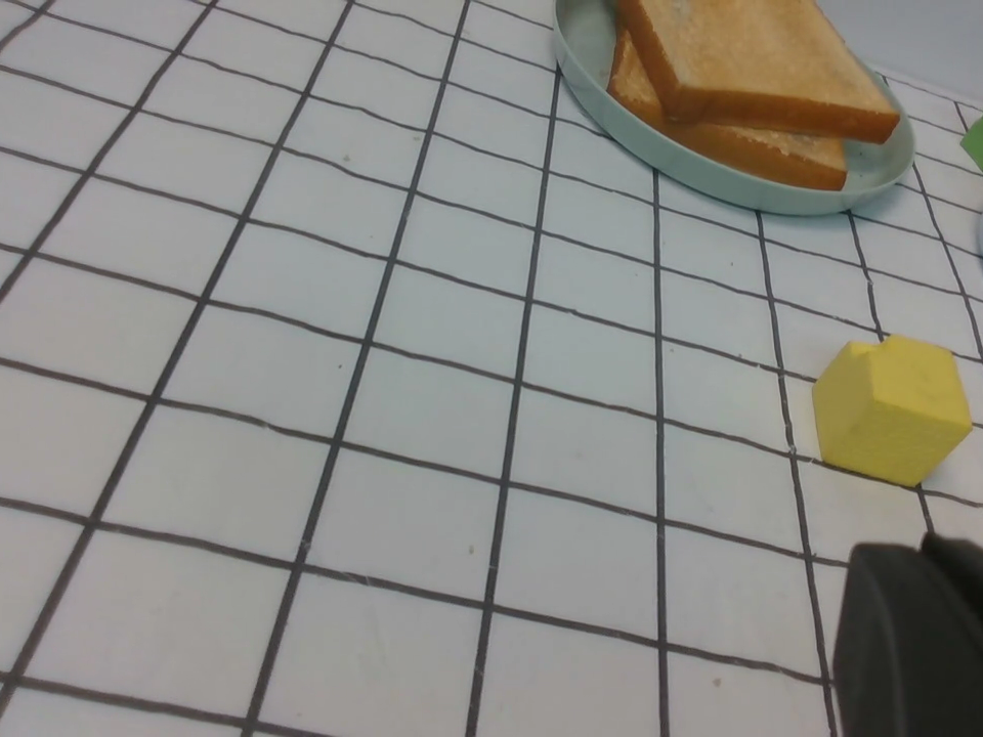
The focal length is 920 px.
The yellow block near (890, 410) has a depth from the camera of 28.8 cm.
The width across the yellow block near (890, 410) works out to 5.3 cm.
